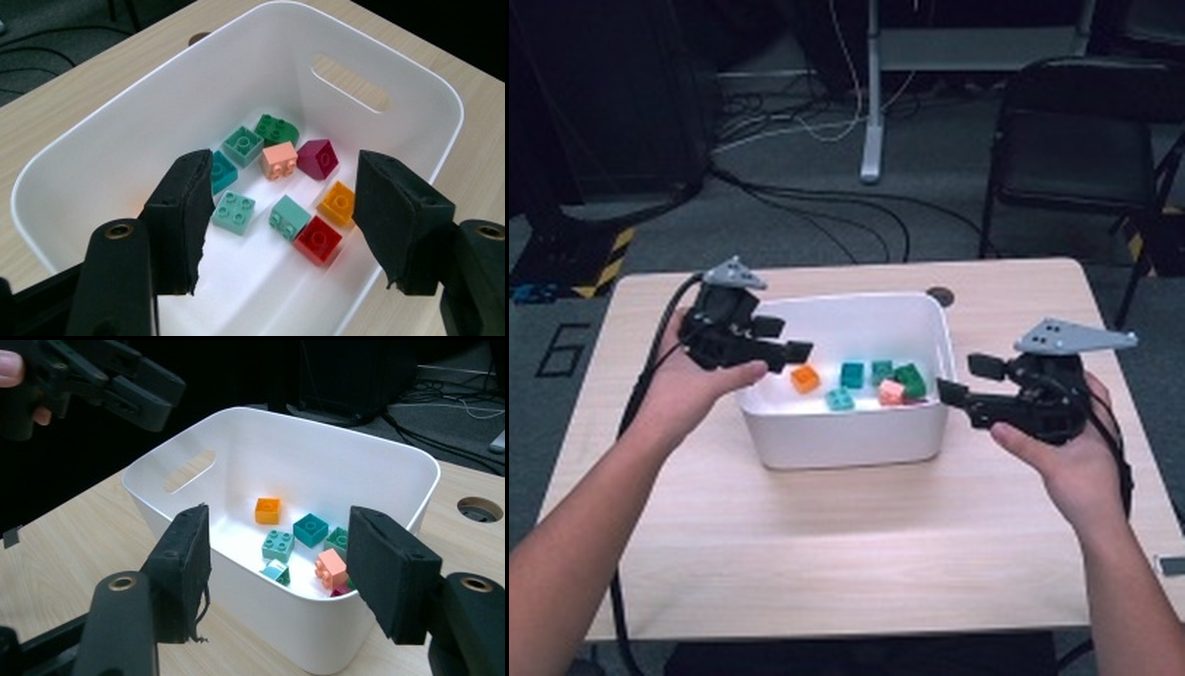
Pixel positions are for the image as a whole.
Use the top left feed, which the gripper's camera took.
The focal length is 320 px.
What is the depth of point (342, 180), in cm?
34.6
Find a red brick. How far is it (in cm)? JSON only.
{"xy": [319, 241], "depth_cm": 29.3}
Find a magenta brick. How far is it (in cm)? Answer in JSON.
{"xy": [319, 159], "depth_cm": 32.6}
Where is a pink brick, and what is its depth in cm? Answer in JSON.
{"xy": [279, 160], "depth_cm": 31.5}
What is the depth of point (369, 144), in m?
0.320
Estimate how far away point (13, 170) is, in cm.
33.2
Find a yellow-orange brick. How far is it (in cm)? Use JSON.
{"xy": [338, 202], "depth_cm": 31.0}
